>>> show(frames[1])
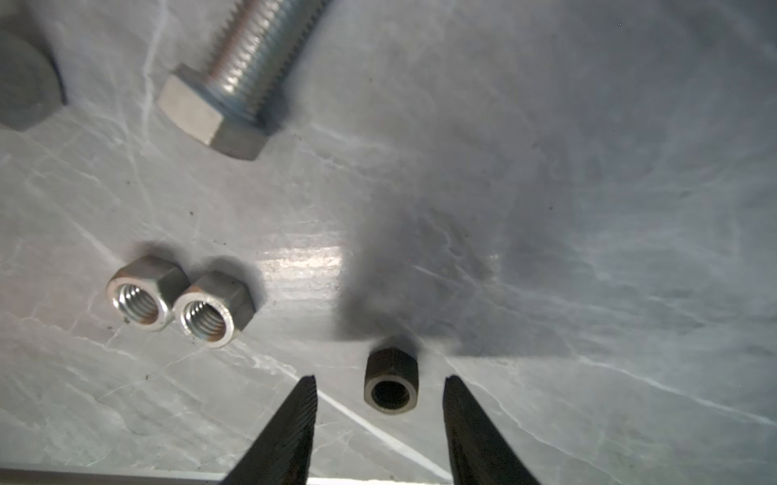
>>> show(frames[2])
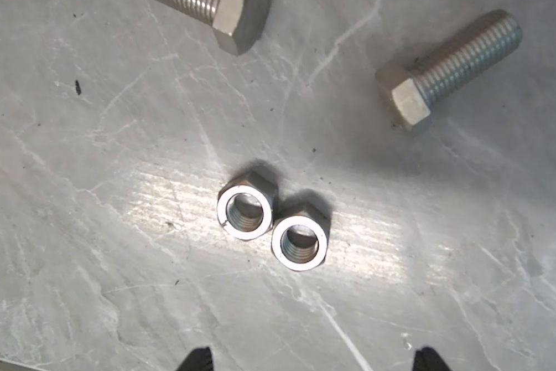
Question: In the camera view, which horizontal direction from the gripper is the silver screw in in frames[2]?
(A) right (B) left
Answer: A

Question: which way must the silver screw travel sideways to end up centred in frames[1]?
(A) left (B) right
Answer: B

